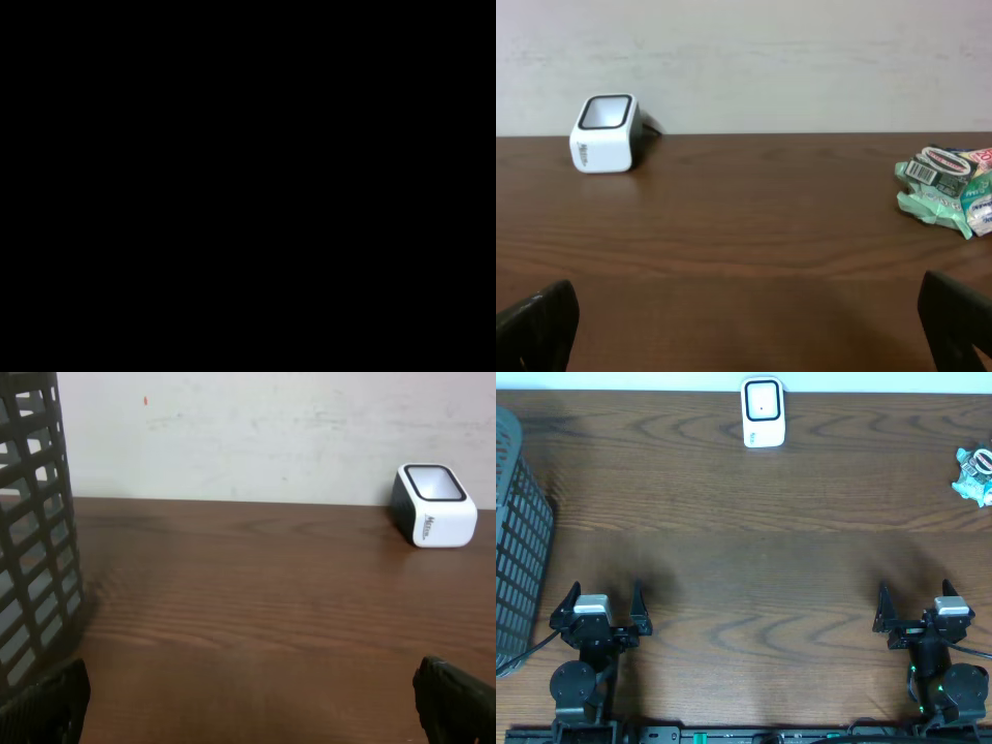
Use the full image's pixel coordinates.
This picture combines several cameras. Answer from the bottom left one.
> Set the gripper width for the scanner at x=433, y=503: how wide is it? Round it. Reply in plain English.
Maybe 13 centimetres.
